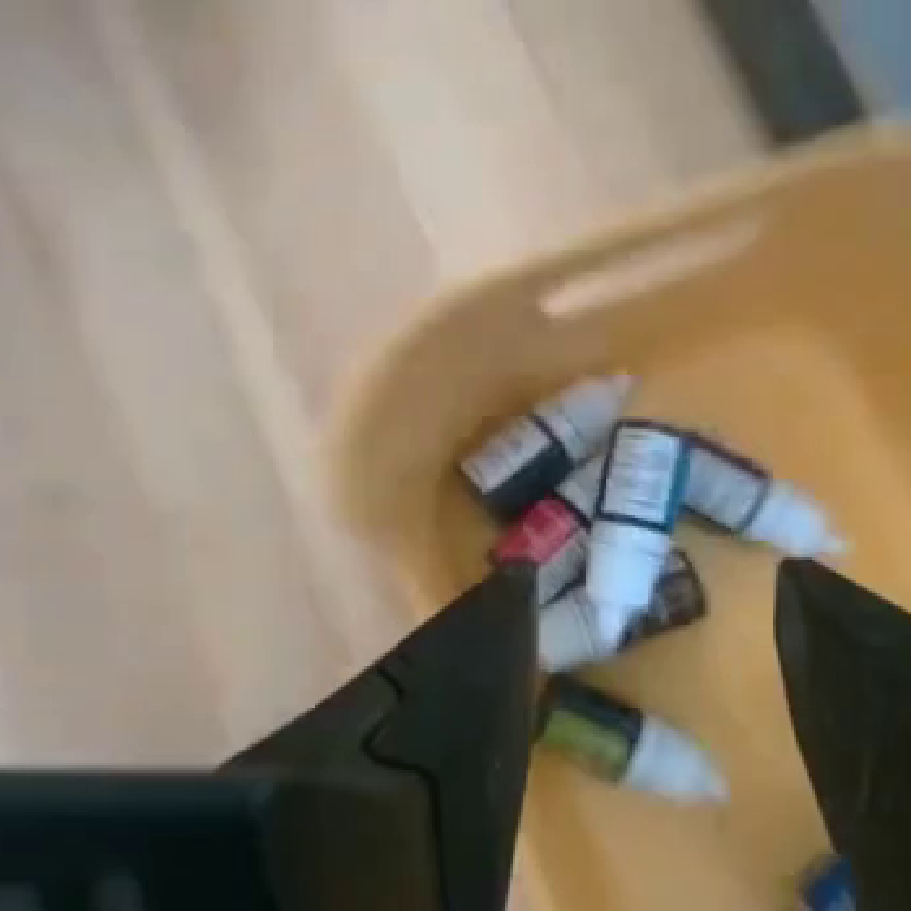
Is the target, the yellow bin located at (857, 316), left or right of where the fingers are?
I'm going with right.

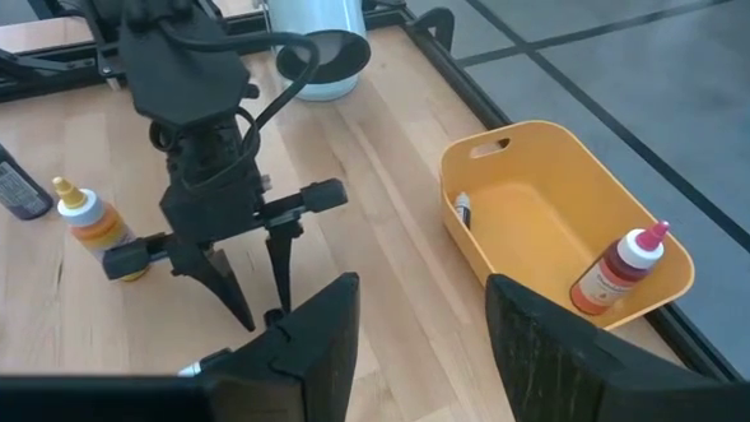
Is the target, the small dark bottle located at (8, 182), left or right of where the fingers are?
I'm going with left.

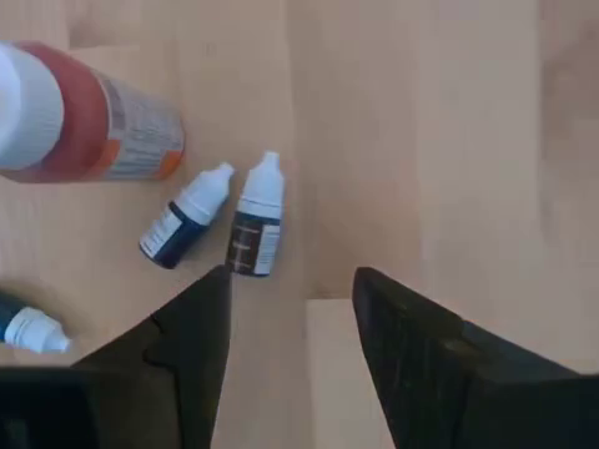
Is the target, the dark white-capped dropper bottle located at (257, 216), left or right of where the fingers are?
I'm going with left.

